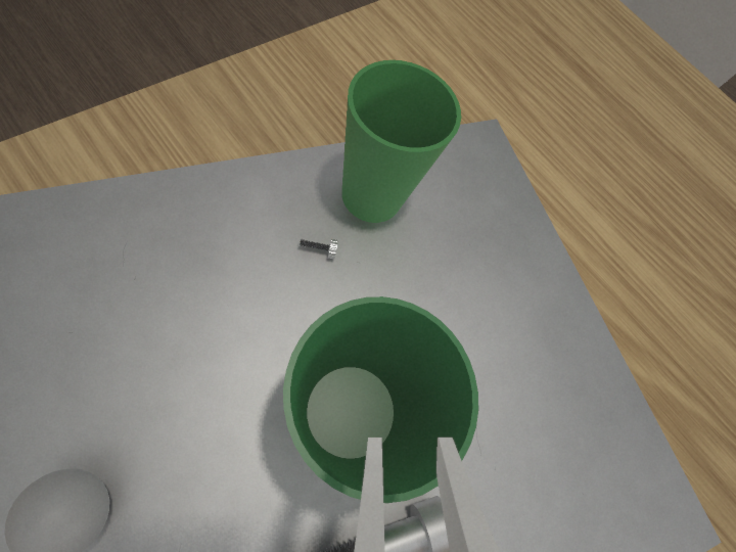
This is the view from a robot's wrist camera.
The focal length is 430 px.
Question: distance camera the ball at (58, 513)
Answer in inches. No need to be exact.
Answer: Approx. 8 in.

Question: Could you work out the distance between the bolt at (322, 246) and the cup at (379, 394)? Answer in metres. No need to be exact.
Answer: Approx. 0.11 m.

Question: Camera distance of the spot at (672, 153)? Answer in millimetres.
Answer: Approx. 445 mm.

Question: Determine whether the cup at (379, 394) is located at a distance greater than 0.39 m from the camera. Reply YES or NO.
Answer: NO.

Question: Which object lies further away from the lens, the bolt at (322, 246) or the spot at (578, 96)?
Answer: The spot at (578, 96).

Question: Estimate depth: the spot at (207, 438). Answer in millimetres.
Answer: Approx. 262 mm.

